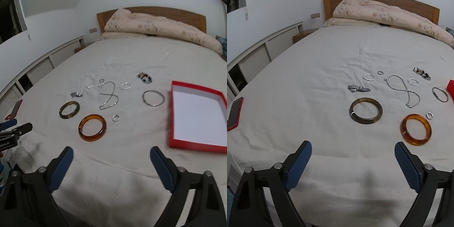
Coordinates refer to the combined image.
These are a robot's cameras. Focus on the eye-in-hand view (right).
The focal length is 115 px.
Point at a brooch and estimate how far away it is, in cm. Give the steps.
Position in the image: (358, 89)
Endpoints: (347, 88), (368, 88)
Size in the image = 368 - 347 = 21 px
Physical size ≈ 5.8 cm
Depth = focal length * physical size / size in the image = 115 * 5.8 / 21 = 31.8 cm
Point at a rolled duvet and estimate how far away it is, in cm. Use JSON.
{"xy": [388, 18], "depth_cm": 93.7}
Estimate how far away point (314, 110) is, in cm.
26.7
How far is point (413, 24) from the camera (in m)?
0.900
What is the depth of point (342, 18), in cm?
107.1
